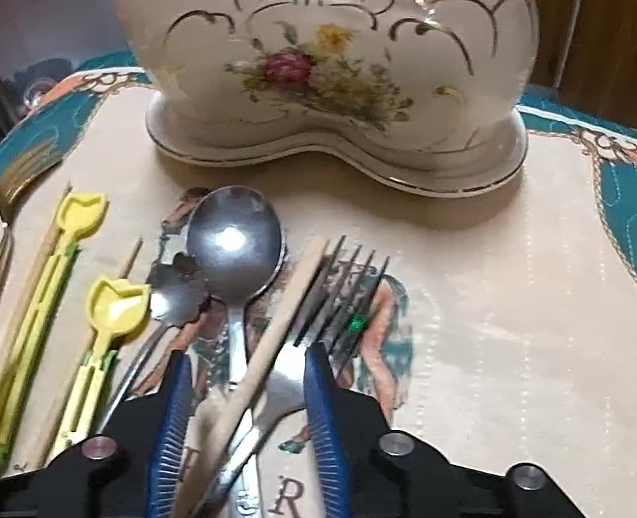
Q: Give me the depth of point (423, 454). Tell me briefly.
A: The camera's distance to point (423, 454) comes out to 7.7 centimetres.
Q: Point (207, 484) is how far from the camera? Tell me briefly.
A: Point (207, 484) is at a depth of 12.8 centimetres.
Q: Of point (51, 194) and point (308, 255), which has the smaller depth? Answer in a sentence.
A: Checking point (51, 194) against point (308, 255), the one with less depth is point (308, 255).
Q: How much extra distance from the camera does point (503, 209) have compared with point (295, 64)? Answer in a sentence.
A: The depth offset of point (503, 209) relative to point (295, 64) is 4.0 centimetres.
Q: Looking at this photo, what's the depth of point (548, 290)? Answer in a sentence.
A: Seen from the camera, point (548, 290) lies at a depth of 16.7 centimetres.
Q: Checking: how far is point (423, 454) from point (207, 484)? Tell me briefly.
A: As the crow flies, point (423, 454) to point (207, 484) is 8.3 centimetres.
